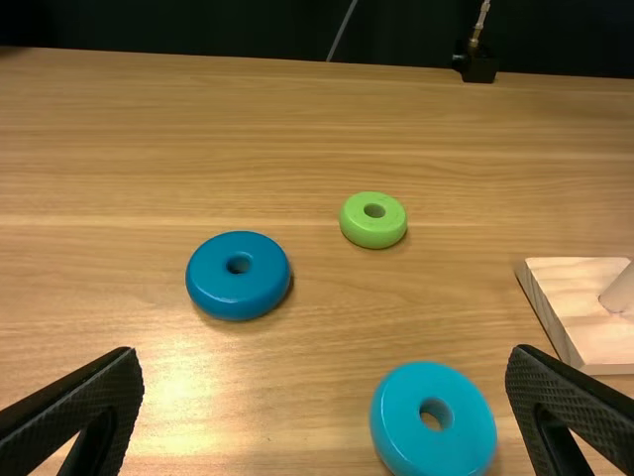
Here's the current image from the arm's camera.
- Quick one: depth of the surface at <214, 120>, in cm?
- approx. 42.0 centimeters
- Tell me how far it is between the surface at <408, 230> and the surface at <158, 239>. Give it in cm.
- approx. 19.4 centimeters
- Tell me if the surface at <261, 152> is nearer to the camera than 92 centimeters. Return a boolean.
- true
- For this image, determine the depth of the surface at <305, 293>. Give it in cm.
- approx. 26.1 centimeters
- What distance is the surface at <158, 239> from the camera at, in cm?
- approx. 28.7 centimeters
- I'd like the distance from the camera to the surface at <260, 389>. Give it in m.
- approx. 0.211 meters
